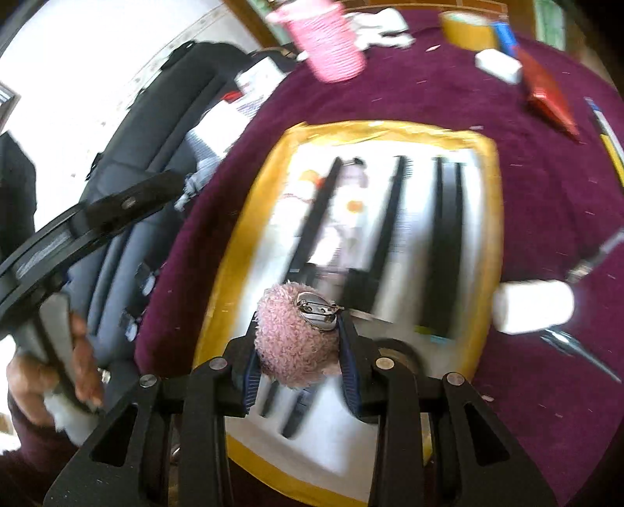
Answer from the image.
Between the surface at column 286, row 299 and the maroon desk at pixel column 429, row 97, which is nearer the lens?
The surface at column 286, row 299

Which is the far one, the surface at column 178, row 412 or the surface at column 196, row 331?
The surface at column 196, row 331

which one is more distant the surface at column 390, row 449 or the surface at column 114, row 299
The surface at column 114, row 299

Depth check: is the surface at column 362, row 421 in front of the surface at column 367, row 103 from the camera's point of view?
Yes

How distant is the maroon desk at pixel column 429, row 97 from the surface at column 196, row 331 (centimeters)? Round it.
38 centimeters

